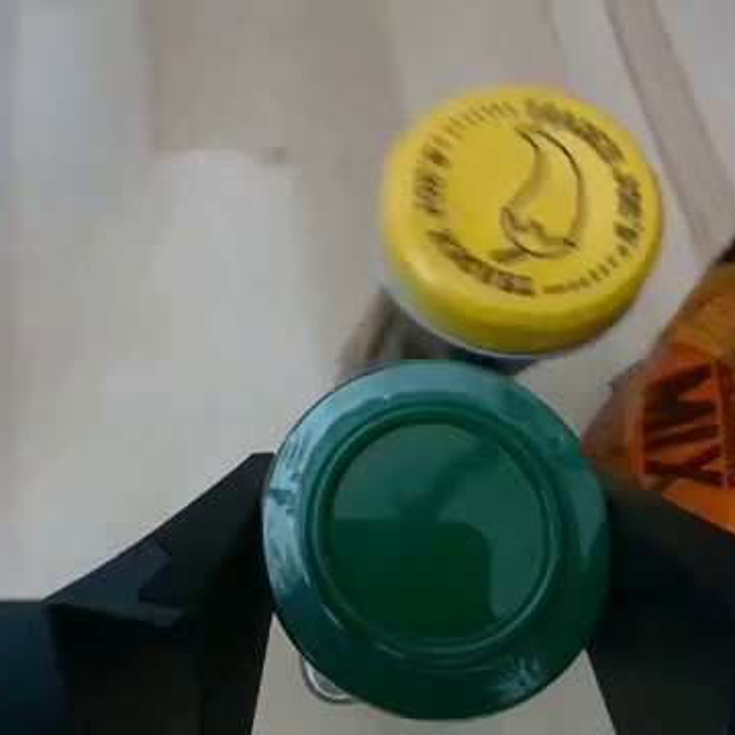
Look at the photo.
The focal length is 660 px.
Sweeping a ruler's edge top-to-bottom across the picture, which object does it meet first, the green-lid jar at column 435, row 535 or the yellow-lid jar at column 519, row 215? the yellow-lid jar
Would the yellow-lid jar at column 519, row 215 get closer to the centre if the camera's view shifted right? yes
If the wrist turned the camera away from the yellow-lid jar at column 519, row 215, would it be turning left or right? left
